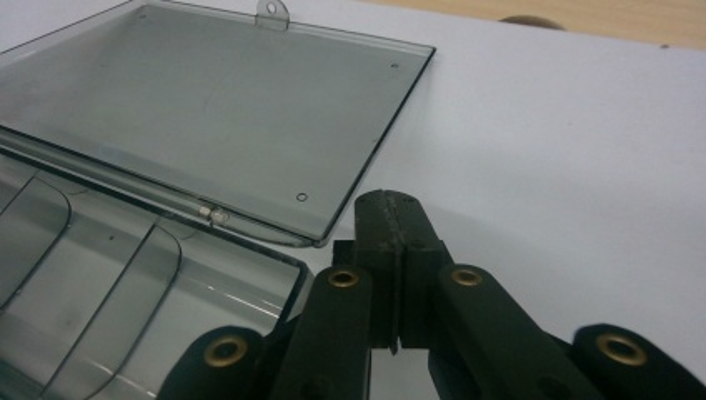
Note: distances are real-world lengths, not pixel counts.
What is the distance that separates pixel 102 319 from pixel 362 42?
0.166 metres

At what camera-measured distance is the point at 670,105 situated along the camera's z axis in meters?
0.146

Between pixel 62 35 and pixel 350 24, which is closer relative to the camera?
pixel 350 24

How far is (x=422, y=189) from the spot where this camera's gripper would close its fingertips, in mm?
38

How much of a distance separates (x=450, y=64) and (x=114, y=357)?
0.181 meters

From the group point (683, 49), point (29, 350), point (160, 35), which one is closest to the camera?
point (29, 350)

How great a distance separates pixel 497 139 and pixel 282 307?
0.108 meters

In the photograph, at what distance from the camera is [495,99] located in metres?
0.158

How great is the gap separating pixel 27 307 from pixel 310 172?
119 millimetres

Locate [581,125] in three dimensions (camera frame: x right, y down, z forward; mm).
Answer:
(95, -31, 147)

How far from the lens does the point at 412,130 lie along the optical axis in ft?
0.511

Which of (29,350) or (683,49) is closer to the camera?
(29,350)

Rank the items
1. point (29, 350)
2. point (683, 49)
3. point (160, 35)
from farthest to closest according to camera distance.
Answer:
point (160, 35) → point (683, 49) → point (29, 350)

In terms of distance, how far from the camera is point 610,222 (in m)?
0.129

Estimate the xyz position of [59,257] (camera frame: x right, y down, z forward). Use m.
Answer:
(-0.118, 0.023, 0.145)

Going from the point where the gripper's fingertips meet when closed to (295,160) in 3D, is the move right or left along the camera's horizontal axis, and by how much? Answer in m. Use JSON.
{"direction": "left", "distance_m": 0.033}

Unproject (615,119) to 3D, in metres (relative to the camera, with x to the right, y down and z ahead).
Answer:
(0.108, -0.033, 0.147)

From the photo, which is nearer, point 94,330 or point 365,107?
point 94,330

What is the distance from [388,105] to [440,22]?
0.058 metres

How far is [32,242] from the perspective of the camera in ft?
0.489

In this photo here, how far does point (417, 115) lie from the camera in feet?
0.522

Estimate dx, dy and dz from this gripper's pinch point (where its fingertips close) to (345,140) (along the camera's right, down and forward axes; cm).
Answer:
(-1.2, -3.4, 4.4)

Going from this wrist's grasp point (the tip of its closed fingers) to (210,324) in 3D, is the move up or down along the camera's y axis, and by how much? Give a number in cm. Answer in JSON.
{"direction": "down", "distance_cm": 3.5}

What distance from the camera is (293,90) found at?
174 mm

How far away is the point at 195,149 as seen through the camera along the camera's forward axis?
0.528 ft

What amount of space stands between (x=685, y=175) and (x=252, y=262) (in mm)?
164

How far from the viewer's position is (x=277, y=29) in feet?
0.643
